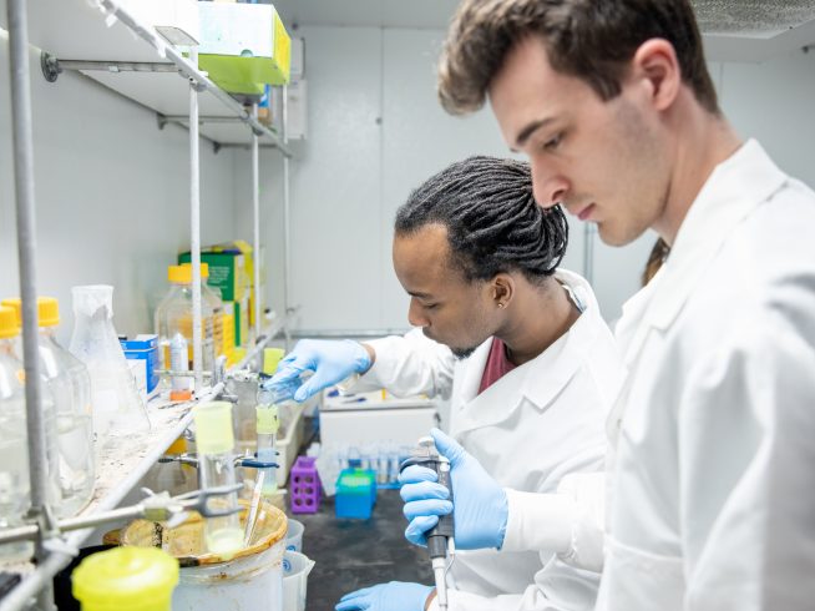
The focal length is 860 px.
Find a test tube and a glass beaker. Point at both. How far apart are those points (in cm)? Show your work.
Test tube: pixel (218, 474), depth ~ 98.0 cm
Glass beaker: pixel (105, 365), depth ~ 99.5 cm
Difference in the image plane ~ 18.3 cm
Depth difference = 99.5 - 98.0 = 1.5 cm
Straight-line distance = sqrt(difference in the image plane**2 + depth difference**2) = sqrt(18.3**2 + 1.5**2) = 18.4 cm
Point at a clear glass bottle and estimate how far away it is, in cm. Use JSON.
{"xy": [67, 412], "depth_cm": 83.3}
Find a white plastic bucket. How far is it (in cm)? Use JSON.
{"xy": [224, 591], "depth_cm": 97.6}
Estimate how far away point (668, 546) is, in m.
0.770
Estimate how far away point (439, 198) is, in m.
1.275
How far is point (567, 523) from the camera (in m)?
1.086
